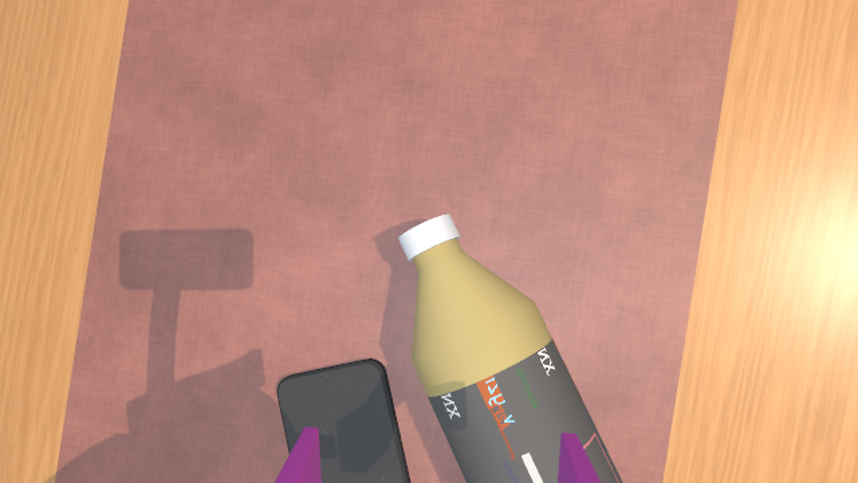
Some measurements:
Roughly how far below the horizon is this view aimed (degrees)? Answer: 78
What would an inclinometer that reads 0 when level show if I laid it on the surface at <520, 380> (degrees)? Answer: 27
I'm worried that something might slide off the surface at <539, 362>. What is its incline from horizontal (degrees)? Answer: 49
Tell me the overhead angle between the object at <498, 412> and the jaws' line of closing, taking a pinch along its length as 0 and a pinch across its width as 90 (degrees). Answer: 64
